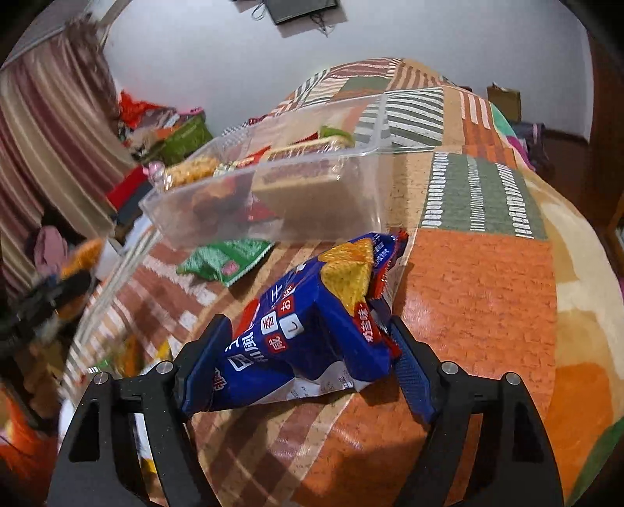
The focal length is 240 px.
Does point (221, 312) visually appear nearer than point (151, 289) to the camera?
Yes

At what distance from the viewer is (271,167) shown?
140 millimetres

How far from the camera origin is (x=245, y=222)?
192 mm

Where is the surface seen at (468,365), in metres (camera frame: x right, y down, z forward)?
(0.077, 0.050, 0.085)

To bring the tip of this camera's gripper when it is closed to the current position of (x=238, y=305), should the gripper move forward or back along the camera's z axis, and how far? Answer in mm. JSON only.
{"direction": "forward", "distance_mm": 36}

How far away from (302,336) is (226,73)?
186.1cm

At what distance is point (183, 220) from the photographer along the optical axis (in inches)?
8.71

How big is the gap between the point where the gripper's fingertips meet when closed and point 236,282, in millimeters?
81

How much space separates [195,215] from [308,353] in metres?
0.178

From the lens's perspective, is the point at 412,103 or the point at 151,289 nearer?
the point at 151,289

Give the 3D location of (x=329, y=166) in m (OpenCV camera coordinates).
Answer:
(0.014, -0.052, 0.128)

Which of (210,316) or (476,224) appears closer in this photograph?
(476,224)

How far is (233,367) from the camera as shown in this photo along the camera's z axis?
89 millimetres

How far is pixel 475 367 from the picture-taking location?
0.272 ft

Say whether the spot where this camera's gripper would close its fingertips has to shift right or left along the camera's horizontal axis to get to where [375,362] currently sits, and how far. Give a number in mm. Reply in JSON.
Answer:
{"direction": "right", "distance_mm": 23}

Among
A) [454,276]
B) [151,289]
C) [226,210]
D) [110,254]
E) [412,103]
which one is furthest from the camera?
[110,254]

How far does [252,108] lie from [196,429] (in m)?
1.850

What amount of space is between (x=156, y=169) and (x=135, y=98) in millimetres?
1384

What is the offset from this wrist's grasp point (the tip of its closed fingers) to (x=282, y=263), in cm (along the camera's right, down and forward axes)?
(-1.8, -3.3, 5.3)

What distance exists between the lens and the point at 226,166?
0.225 metres

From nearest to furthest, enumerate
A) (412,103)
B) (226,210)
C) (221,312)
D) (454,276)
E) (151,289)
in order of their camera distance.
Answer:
(454,276) → (221,312) → (226,210) → (151,289) → (412,103)

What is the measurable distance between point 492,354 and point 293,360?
9.4 centimetres

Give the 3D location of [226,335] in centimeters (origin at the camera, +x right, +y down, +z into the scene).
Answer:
(-3.5, 3.4, 10.0)

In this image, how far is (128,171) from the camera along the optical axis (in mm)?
1399

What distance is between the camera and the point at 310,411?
0.320 ft

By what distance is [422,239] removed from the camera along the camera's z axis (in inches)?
5.89
